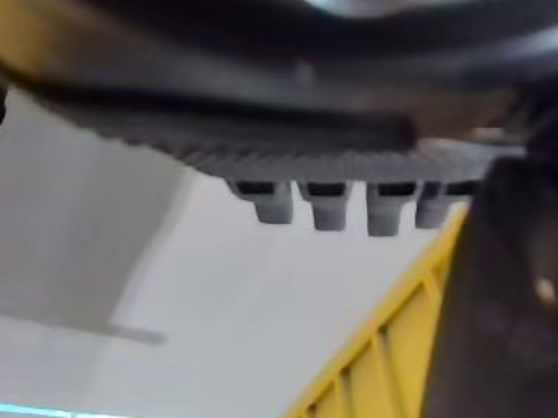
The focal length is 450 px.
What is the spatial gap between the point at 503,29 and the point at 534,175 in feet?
0.052

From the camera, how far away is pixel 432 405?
0.198ft

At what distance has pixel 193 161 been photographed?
0.253 feet

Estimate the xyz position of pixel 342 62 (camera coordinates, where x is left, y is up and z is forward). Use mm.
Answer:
(-7, 16, 50)

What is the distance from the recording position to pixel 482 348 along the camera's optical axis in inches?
2.03

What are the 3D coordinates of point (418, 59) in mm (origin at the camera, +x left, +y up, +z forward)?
(-15, 16, 48)

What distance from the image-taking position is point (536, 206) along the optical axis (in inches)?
1.84

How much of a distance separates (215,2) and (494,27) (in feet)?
0.094

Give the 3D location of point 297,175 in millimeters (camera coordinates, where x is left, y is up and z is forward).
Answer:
(-3, 5, 77)

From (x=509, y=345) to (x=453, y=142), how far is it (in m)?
0.026

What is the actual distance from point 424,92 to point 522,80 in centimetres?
1.0

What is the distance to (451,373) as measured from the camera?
5.6 centimetres

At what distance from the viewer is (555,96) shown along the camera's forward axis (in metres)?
0.047

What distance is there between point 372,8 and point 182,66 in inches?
0.85

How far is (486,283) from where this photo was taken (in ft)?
0.170

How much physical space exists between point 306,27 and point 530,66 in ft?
0.078

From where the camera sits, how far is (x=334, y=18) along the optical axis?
0.050m

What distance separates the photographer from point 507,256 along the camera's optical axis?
50mm
